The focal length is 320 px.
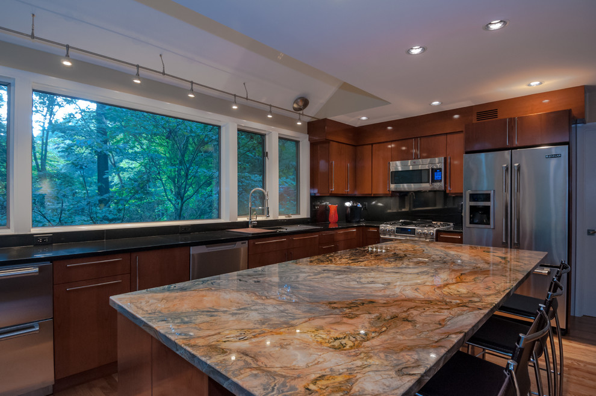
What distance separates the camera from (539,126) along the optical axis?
10.7 ft

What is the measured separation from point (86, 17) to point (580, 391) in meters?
4.33

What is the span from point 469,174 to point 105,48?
3.79 m

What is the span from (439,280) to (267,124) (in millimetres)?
3252

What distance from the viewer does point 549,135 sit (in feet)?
10.5

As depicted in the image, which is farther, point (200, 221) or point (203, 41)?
point (200, 221)

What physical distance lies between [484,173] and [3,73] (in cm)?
441

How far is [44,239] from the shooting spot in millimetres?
2520

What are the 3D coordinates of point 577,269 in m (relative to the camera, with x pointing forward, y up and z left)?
(3.65, -0.81, -3.17)

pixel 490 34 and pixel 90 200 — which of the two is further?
pixel 90 200

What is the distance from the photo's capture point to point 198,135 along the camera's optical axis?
3727 mm

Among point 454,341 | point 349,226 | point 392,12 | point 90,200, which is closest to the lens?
point 454,341

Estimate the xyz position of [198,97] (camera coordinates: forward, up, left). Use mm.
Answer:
(3533, 1098, 1085)

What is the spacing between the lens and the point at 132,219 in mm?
3158

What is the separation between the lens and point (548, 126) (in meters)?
3.20

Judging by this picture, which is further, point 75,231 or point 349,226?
point 349,226

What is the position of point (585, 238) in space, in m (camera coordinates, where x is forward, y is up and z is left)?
(3.62, -0.46, -3.23)

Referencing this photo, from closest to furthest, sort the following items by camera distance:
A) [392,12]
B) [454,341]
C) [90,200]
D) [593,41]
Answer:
[454,341], [392,12], [593,41], [90,200]

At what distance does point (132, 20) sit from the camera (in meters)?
2.51

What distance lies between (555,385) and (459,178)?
263cm

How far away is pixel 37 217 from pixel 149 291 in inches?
76.1

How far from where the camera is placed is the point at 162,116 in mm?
3412

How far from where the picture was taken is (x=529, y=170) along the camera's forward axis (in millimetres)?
3256
